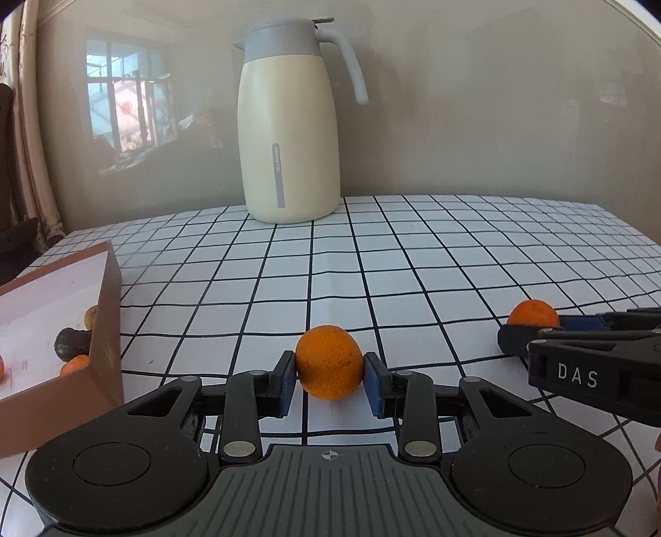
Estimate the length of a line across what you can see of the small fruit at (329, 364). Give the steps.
Physical span ≈ 3.5 cm
Edge pixels: (328, 325), (331, 399)
Span in the image = sqrt((331 - 328)^2 + (399 - 325)^2) = 74 px
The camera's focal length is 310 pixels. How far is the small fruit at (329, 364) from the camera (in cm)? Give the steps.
Depth = focal length * physical span / span in the image = 310 * 3.5 / 74 = 14.7 cm
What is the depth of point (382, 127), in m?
0.445
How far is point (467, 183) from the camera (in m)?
0.489
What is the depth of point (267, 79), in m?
0.294
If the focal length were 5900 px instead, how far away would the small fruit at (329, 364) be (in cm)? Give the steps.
Depth = focal length * physical span / span in the image = 5900 * 3.5 / 74 = 279.1 cm
